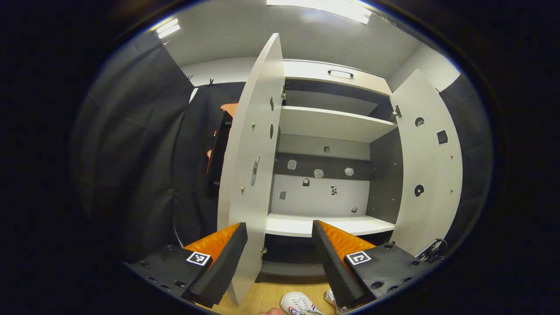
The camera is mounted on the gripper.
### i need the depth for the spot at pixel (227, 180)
14.5 cm

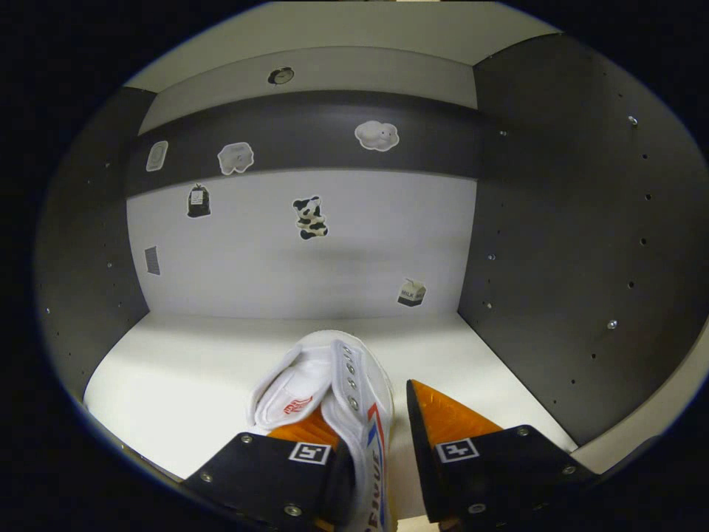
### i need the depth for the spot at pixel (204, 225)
24.2 cm

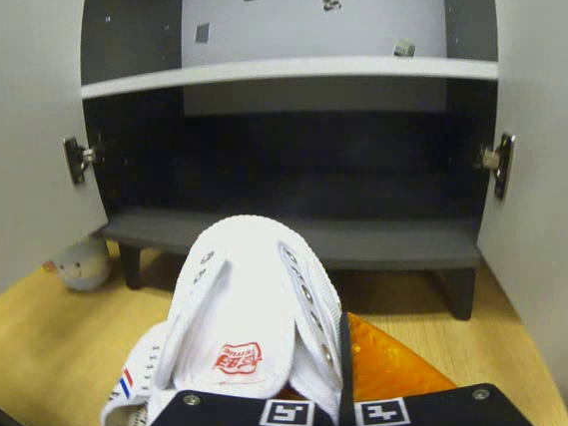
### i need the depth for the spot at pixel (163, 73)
28.5 cm

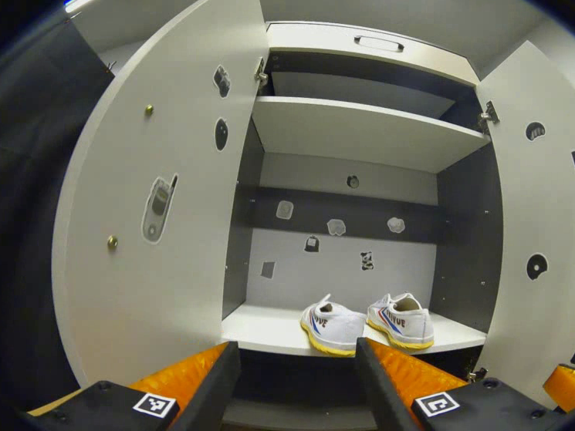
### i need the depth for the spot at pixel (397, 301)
37.8 cm

